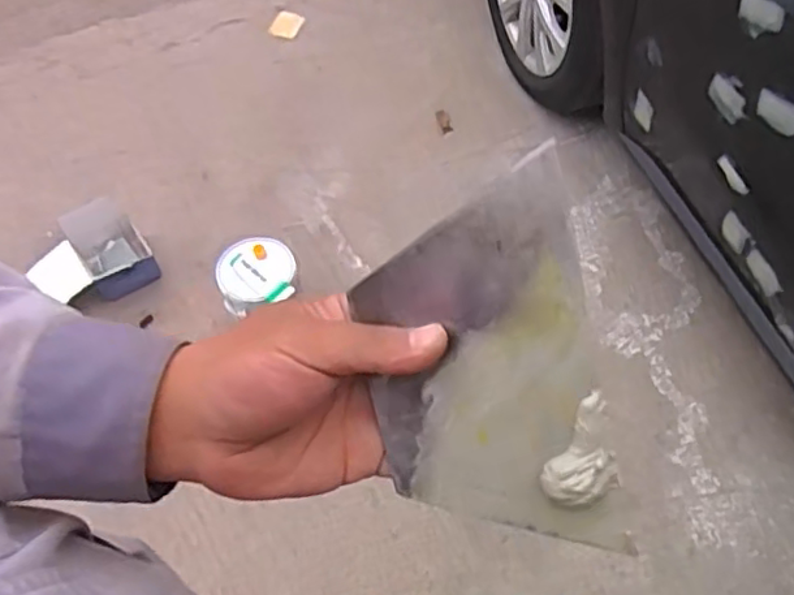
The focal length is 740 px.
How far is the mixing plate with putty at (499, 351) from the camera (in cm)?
32.9
